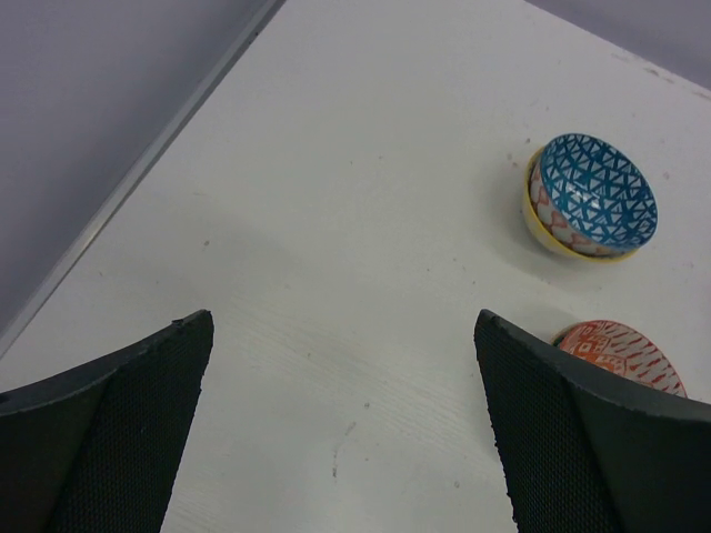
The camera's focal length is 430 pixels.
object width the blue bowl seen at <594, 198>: 115 millimetres
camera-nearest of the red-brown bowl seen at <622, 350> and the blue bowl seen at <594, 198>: the red-brown bowl
